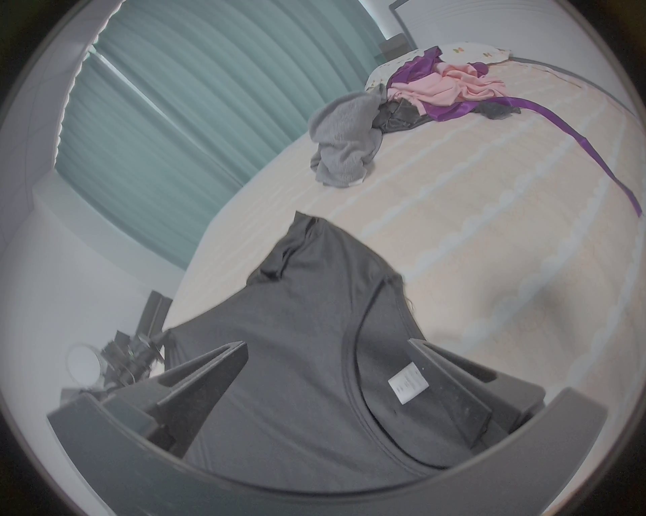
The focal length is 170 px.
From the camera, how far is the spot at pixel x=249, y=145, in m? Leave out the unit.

1.214

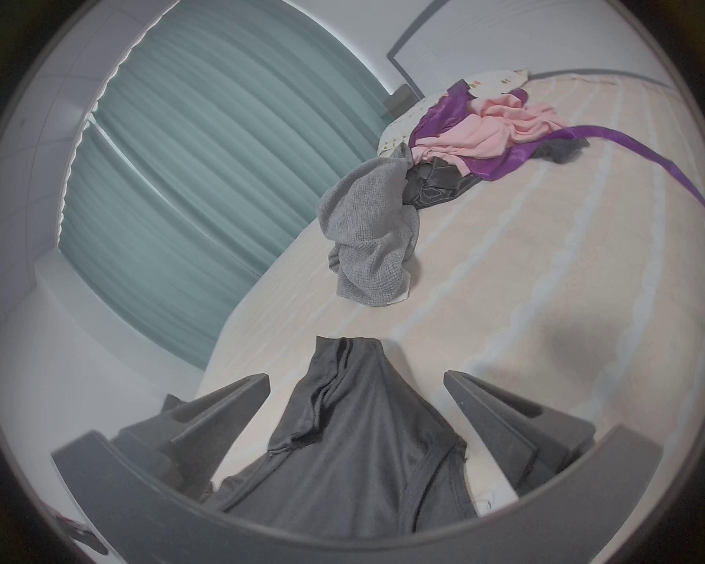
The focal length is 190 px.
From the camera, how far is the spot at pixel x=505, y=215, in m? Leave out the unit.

0.167

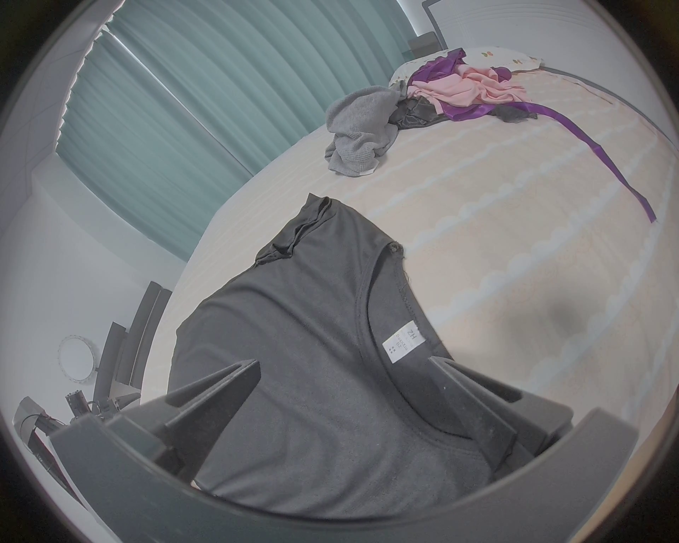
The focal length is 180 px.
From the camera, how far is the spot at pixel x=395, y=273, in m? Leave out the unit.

0.169

